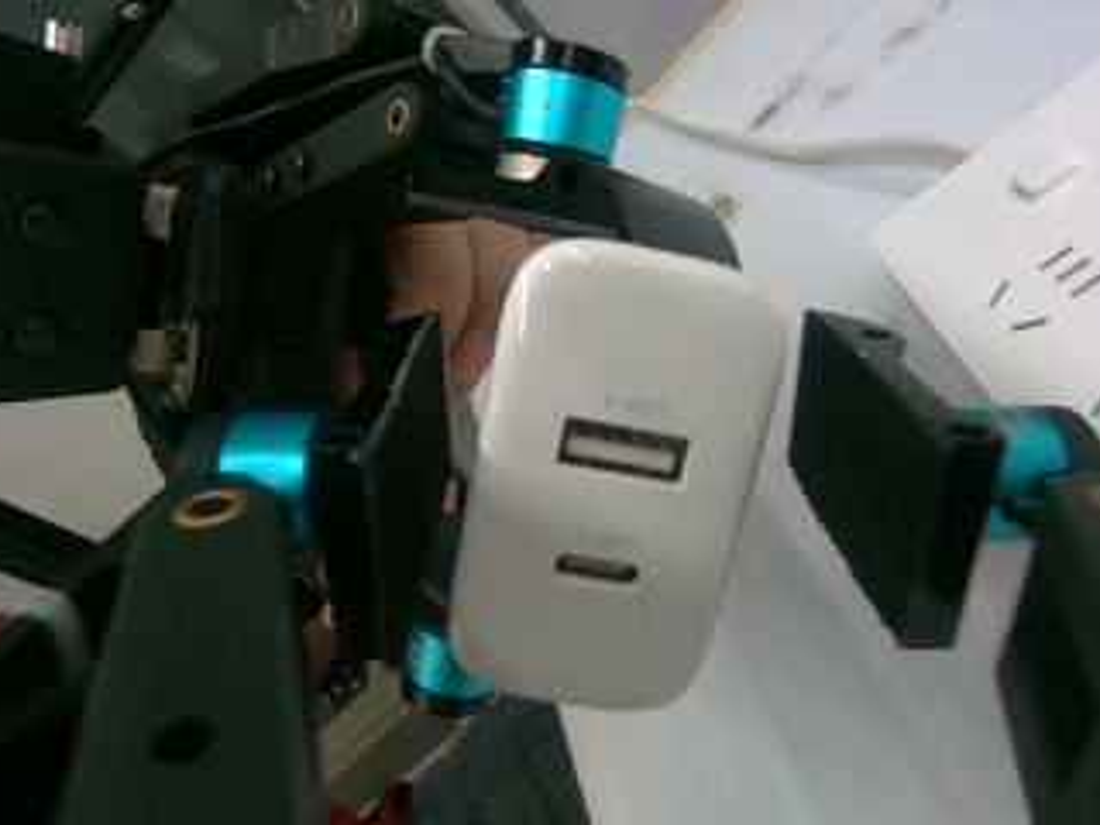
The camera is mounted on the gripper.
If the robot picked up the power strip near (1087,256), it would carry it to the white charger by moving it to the left in the frame.
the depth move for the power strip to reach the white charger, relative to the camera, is closer
